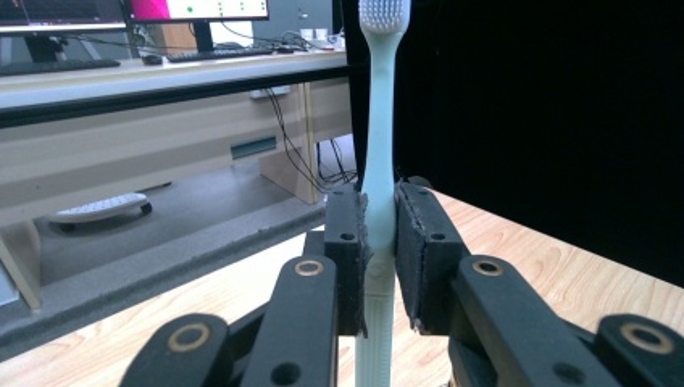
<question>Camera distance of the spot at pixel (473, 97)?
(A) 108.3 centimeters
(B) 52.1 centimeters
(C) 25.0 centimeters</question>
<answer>(A)</answer>
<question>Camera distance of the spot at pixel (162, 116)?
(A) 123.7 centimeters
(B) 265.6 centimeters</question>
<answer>(A)</answer>
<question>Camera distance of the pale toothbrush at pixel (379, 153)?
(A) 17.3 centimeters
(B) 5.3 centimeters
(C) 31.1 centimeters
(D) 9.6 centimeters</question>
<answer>(D)</answer>
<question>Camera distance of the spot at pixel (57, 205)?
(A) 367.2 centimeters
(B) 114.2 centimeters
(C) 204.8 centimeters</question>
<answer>(B)</answer>
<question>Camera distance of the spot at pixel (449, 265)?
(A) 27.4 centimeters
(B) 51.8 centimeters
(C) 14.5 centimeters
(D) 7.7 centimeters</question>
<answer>(D)</answer>
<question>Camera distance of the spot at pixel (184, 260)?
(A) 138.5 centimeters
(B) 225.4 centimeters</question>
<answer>(A)</answer>
